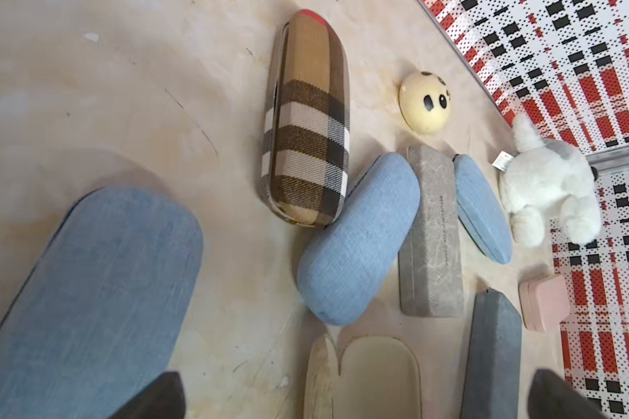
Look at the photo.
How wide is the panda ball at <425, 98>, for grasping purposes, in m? 0.06
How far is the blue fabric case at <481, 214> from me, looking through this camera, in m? 0.43
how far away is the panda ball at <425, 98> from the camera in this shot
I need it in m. 0.39
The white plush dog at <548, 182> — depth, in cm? 53
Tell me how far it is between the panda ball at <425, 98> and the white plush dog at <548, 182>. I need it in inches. 11
